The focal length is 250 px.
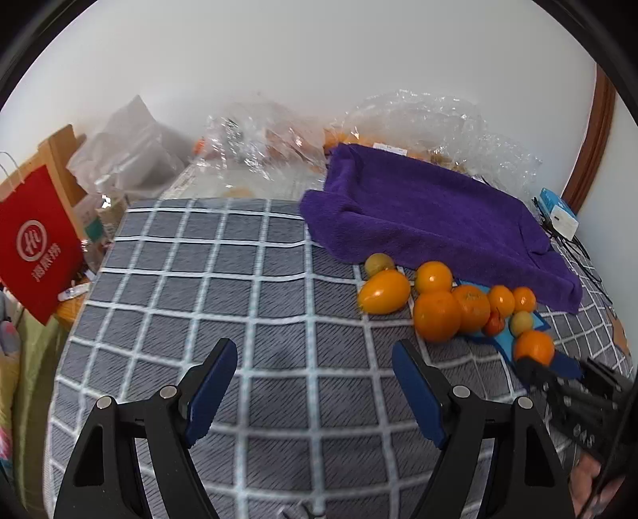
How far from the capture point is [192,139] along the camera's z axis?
1.439 feet

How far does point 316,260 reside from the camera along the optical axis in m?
0.208

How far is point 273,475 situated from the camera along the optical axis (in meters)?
0.099

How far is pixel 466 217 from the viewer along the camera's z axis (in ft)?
0.947

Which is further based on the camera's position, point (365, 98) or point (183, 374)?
point (365, 98)

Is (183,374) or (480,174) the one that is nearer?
(183,374)

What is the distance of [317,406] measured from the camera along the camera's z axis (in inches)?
5.14

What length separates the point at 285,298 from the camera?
18.2 centimetres

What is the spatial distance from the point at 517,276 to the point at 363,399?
20.7cm

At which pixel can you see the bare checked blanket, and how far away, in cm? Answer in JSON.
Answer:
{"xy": [198, 287], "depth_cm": 18.1}

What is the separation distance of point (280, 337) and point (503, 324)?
186 millimetres

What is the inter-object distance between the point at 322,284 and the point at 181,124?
50.6cm

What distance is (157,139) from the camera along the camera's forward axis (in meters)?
0.338

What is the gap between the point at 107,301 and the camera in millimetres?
157

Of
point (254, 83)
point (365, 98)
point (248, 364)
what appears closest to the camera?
point (248, 364)

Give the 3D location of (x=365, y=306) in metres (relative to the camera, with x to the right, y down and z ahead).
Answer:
(0.037, 0.021, 0.174)

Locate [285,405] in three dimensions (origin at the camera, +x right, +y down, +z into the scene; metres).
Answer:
(-0.017, 0.076, 0.130)

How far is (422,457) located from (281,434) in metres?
0.087
